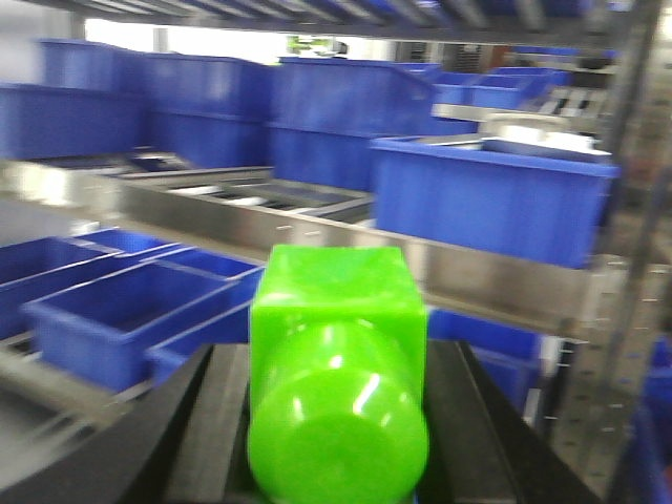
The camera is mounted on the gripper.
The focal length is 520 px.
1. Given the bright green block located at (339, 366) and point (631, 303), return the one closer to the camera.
bright green block located at (339, 366)
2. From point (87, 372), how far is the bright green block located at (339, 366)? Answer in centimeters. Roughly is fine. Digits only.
146
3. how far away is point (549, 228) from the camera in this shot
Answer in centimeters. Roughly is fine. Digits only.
75
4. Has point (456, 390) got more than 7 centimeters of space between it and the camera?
Yes
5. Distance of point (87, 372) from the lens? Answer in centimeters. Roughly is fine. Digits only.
136
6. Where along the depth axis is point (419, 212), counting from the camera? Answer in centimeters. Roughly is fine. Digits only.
85
